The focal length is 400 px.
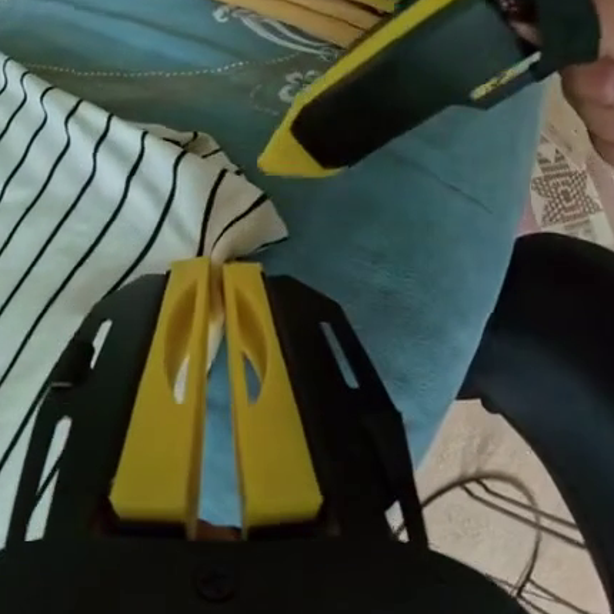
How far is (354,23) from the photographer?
22.1cm

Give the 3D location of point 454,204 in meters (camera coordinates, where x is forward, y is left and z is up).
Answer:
(0.207, -0.081, 0.053)

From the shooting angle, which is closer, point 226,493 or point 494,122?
point 226,493

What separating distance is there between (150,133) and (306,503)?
169 millimetres

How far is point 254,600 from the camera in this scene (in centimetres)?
4.7

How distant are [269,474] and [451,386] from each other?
146 millimetres

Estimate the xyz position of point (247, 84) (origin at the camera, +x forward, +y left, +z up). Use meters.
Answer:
(0.200, 0.028, 0.122)

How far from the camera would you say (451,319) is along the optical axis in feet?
0.643

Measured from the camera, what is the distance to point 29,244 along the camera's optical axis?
151 millimetres

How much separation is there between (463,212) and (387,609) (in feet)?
0.647

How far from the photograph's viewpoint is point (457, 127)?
21.8 centimetres

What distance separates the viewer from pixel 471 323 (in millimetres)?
201

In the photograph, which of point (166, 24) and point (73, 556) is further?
point (166, 24)

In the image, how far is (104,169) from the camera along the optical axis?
0.162m

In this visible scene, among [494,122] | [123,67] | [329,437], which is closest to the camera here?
[329,437]

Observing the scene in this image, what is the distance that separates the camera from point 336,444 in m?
0.076

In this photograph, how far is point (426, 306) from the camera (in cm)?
19.2

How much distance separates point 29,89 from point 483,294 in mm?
268

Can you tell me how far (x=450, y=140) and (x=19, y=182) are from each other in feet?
0.766

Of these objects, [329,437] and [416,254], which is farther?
[416,254]

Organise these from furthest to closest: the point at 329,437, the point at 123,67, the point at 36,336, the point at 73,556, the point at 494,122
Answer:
the point at 494,122 → the point at 123,67 → the point at 36,336 → the point at 329,437 → the point at 73,556

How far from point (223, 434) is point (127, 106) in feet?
0.566

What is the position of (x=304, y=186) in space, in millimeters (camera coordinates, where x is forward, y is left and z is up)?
(190, 0, 58)
